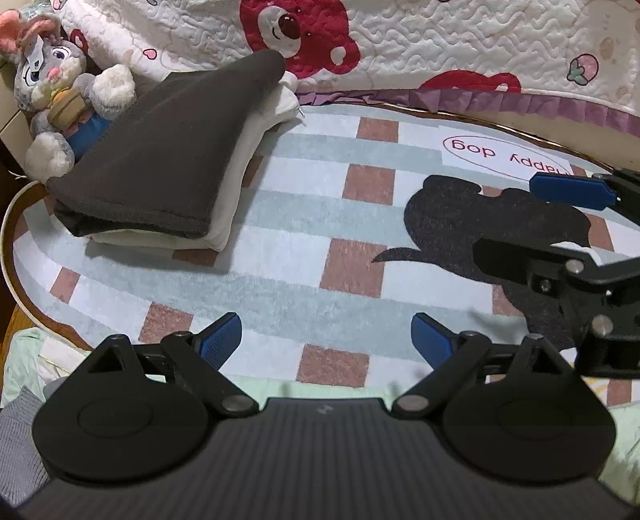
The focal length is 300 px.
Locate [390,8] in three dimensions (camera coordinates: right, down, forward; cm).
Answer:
(11.1, -39.4, 36.3)

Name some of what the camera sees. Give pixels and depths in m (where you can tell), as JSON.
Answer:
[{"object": "checked rug", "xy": [280, 224], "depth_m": 0.391}, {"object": "grey knit", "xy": [16, 436]}, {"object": "dark grey garment", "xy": [172, 160], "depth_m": 0.291}]

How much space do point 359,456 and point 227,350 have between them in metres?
0.09

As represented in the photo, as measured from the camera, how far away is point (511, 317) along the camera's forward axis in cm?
30.4

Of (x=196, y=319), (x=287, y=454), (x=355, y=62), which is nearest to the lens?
(x=287, y=454)

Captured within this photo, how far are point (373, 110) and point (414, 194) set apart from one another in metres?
0.22

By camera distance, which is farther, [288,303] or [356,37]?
[356,37]

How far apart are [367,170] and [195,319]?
12.36 inches

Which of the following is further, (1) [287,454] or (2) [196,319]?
(2) [196,319]

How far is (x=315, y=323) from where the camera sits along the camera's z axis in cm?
32.2

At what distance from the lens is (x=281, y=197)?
1.361ft

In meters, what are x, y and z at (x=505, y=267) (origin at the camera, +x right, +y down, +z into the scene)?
(0.075, 0.007, 0.107)

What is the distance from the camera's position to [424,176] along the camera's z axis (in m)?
0.42

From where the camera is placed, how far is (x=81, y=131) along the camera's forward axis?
461 mm

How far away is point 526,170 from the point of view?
428 mm

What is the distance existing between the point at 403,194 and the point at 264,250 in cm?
20.5

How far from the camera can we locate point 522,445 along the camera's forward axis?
41 mm

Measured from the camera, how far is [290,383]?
0.29 m
